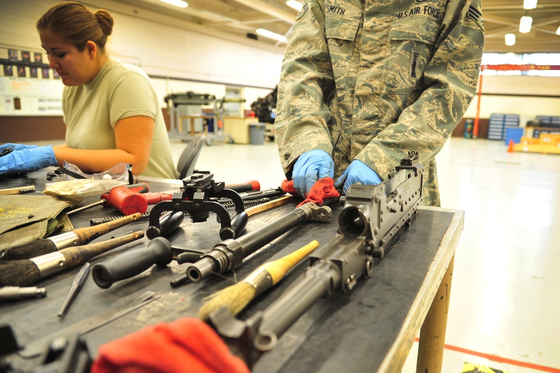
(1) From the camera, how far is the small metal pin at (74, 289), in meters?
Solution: 0.68 m
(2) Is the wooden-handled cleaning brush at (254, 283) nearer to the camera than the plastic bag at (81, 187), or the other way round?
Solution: the wooden-handled cleaning brush
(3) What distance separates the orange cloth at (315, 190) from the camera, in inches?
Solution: 41 in
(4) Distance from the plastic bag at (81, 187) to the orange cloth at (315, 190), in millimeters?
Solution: 575 mm
